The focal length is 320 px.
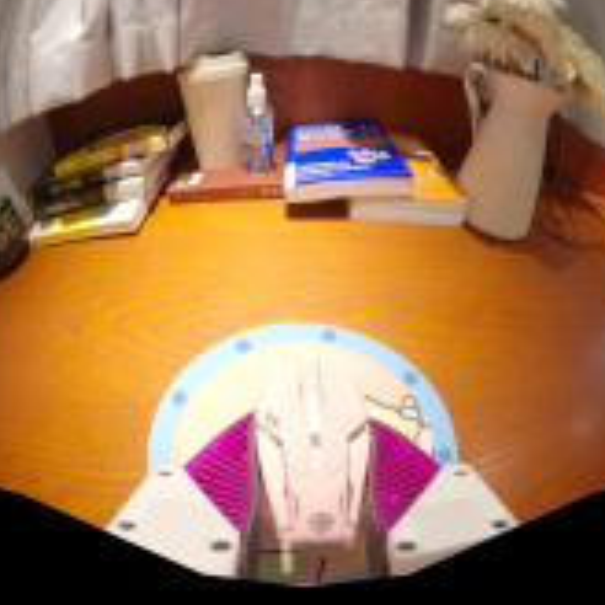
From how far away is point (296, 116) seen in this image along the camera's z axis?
1.501ft

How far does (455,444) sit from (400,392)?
6.0 cm

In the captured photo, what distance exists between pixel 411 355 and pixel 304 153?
0.940 ft

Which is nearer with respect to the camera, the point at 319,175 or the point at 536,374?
the point at 536,374

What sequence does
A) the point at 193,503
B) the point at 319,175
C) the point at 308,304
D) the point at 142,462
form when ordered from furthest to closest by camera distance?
the point at 319,175
the point at 308,304
the point at 142,462
the point at 193,503

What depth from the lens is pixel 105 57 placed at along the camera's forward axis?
0.21 m

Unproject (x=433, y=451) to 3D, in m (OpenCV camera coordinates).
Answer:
(0.092, 0.107, 0.198)

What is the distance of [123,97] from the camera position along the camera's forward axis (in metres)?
0.39

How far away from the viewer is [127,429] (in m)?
0.20

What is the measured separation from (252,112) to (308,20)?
0.612 ft

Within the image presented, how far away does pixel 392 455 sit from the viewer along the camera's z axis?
10.8cm

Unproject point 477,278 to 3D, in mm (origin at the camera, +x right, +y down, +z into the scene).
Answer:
(189, -25, 312)

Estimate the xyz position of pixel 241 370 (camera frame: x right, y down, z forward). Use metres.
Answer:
(-0.047, 0.053, 0.242)

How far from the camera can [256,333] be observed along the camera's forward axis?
0.868 ft

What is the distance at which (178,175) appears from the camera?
40.7cm

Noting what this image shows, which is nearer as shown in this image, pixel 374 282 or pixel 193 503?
pixel 193 503

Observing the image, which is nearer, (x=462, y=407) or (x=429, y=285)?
(x=462, y=407)

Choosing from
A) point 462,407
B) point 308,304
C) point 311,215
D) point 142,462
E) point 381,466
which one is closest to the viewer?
point 381,466

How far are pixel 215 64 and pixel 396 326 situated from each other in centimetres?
35.0

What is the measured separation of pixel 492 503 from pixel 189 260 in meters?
0.33

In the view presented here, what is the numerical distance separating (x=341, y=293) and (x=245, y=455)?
20.5 cm

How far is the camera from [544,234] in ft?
1.24

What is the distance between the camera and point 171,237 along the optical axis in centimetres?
35.2
